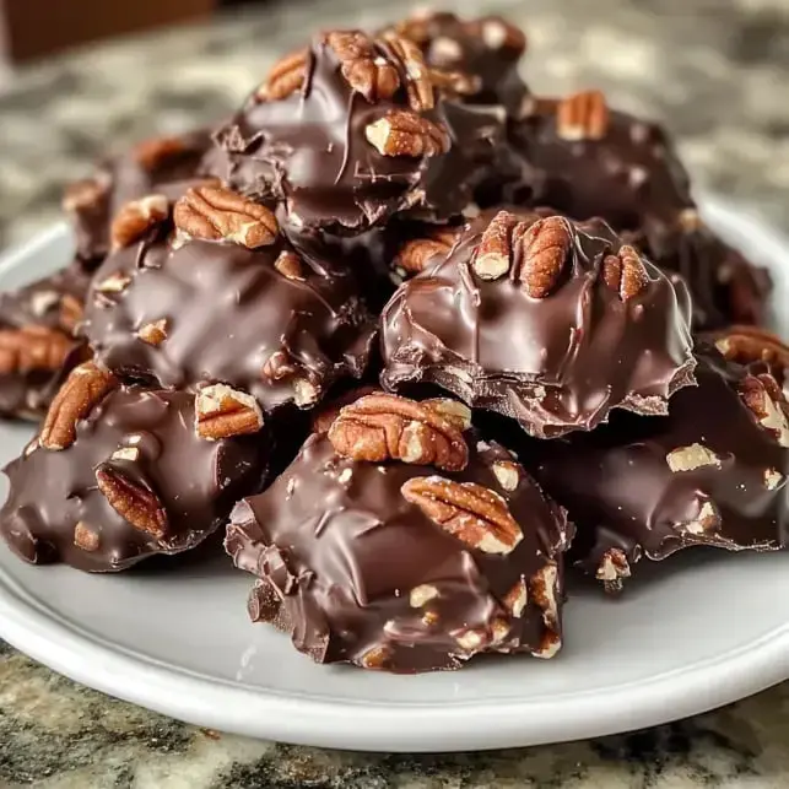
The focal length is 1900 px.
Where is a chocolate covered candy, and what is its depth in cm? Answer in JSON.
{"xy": [405, 542], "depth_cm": 32.7}
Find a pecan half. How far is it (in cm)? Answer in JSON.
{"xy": [399, 433], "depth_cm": 33.6}
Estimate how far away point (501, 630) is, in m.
0.326
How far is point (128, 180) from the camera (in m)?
0.423
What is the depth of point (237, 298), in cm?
35.7
